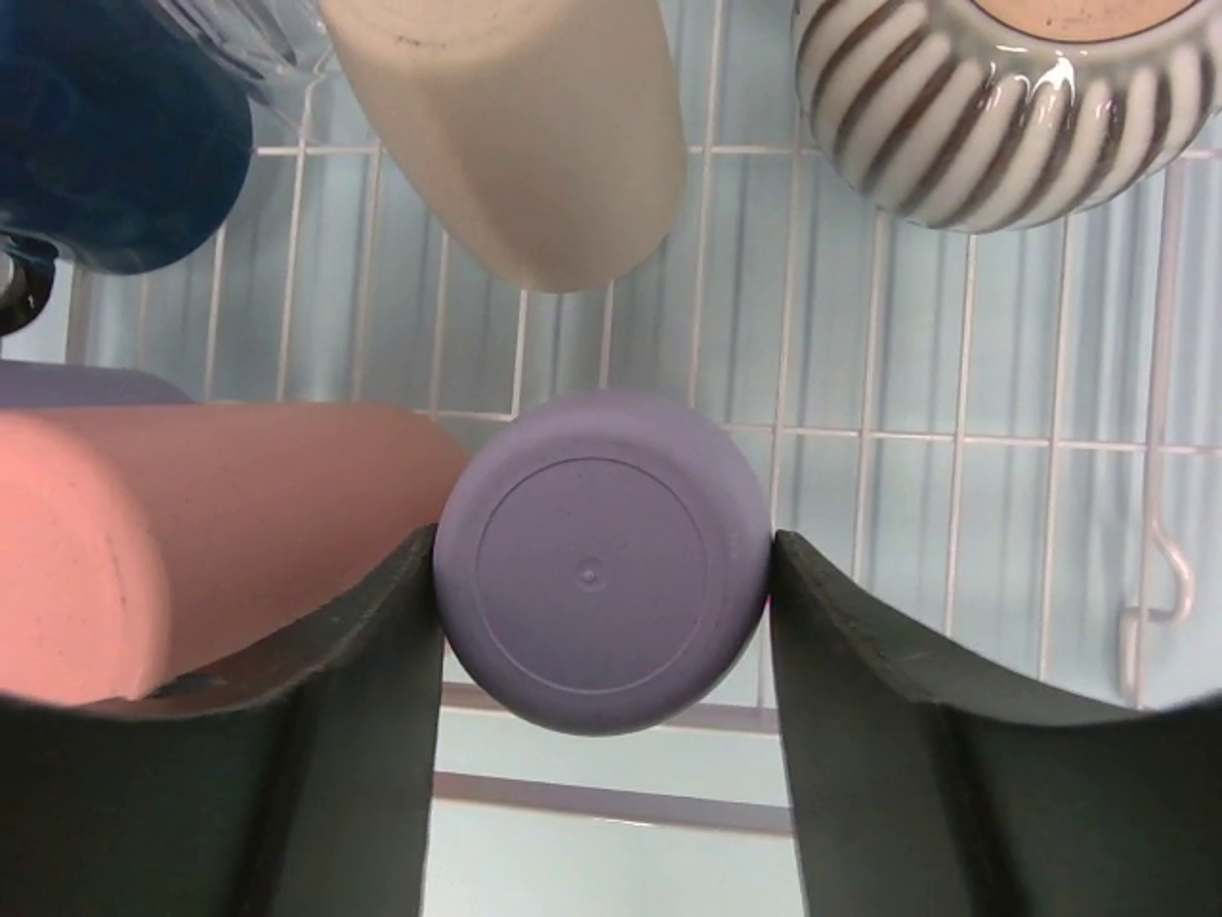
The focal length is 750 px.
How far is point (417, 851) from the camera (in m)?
0.110
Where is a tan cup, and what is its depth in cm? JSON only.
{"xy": [526, 125], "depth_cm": 13.9}
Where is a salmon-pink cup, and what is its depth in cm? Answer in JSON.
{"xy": [191, 545], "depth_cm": 10.9}
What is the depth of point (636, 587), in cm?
12.1
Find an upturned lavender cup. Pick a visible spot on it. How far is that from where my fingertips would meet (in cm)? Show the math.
Where the fingertips would meet: pixel (613, 547), depth ≈ 14.9 cm
Upturned lavender cup: pixel (602, 560), depth ≈ 12.1 cm
Forward = object depth − fingertip depth = 12.1 − 14.9 = -2.8 cm
Right of the fingertips ≈ -0.2 cm
Down from the fingertips ≈ -0.1 cm
Straight-line distance = √(forward² + right² + down²) = √((-2.8)² + (-0.2)² + (-0.1)²) = 2.8 cm
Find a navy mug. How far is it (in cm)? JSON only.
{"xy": [115, 134], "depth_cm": 19.6}
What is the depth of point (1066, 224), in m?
0.250
